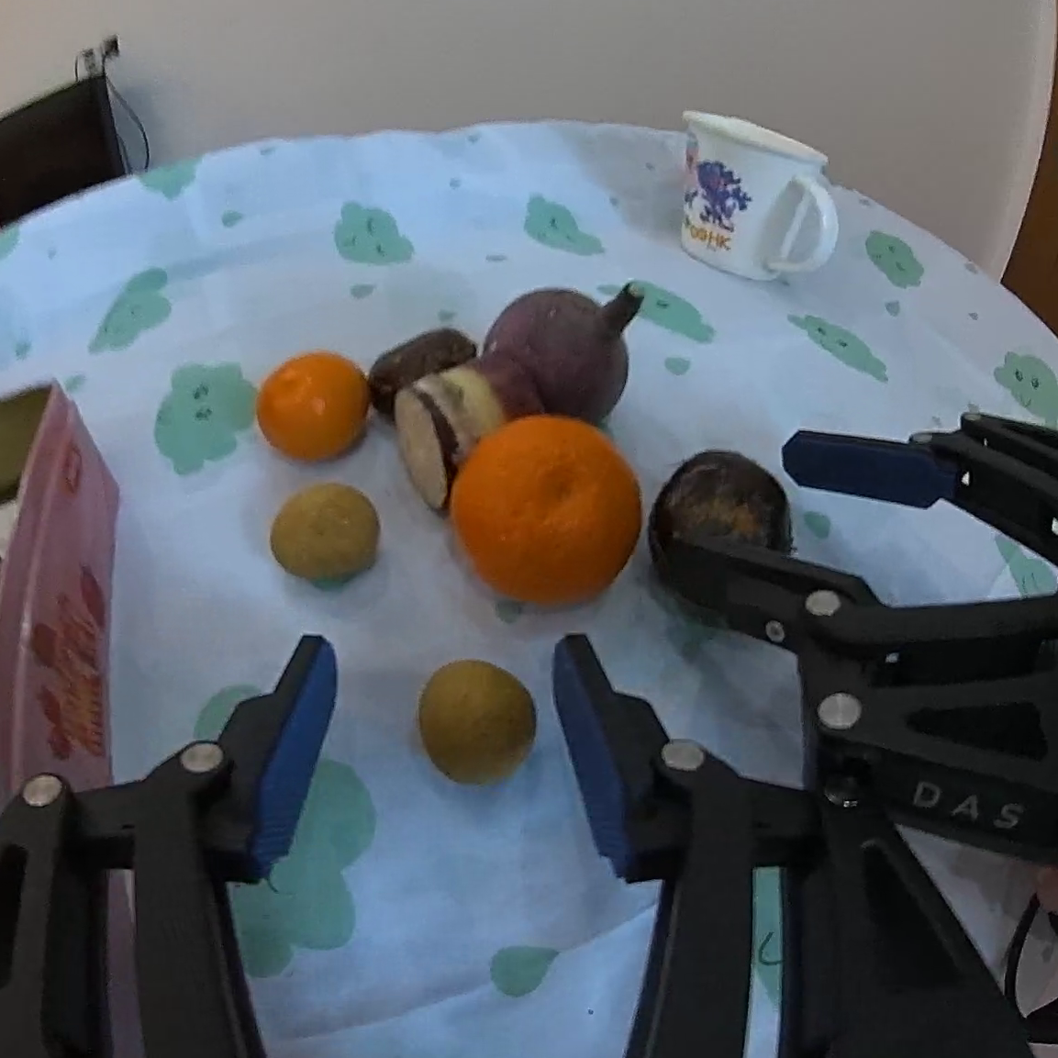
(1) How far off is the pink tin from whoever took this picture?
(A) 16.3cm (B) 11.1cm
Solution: B
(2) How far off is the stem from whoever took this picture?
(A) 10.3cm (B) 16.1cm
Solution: B
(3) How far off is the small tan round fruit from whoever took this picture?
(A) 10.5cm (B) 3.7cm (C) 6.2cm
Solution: A
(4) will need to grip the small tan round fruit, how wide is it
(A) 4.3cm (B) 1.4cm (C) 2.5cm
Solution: C
